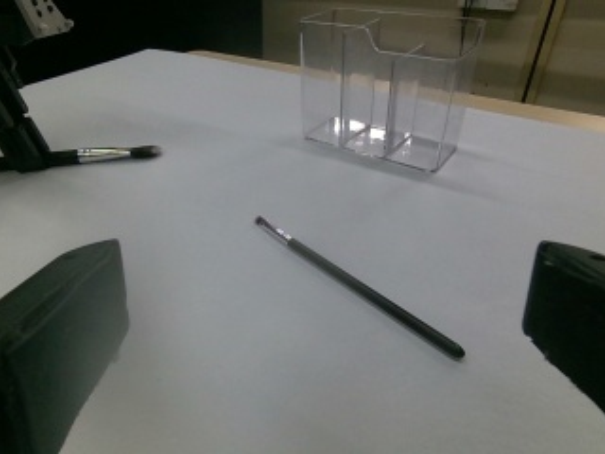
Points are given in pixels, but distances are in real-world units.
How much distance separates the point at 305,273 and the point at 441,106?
15.5 cm

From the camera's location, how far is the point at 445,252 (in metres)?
0.25

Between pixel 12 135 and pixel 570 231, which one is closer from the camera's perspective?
pixel 570 231

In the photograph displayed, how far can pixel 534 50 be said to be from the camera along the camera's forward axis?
4.223 feet

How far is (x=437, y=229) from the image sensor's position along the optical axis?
266mm

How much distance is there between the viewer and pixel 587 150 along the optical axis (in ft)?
1.13

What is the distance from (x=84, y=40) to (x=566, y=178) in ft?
3.21

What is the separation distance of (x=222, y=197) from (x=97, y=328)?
0.23 m

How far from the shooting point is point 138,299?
0.731ft

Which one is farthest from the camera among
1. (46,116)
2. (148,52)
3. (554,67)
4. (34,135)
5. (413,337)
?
(554,67)

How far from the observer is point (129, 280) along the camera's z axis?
0.23 metres

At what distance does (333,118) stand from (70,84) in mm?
401

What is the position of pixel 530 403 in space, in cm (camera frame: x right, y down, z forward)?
(9.3, 7.3, 17.2)

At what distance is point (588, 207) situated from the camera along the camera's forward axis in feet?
0.92

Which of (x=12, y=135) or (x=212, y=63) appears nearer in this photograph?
(x=12, y=135)

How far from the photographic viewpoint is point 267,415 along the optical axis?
0.17m

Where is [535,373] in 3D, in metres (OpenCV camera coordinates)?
(0.102, 0.064, 0.182)

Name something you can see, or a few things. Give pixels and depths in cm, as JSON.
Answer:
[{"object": "thin brush", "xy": [360, 284], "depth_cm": 22.4}]
